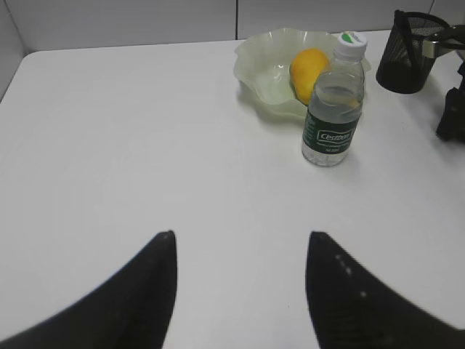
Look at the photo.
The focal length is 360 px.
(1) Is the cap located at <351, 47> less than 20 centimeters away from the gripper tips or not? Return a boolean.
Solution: false
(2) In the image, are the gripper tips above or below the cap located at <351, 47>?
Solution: In the image, the gripper tips are below the cap located at <351, 47>.
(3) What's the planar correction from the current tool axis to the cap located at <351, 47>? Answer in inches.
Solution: The gripper should go 5 inches to the right and 2 inches up.
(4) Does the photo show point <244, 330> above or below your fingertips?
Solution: In the photo, point <244, 330> is below the fingertips.
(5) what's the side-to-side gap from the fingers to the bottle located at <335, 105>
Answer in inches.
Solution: It's 4 inches to the right.
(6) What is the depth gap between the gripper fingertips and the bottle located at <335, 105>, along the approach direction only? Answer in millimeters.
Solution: 307 millimeters in the pointing direction.
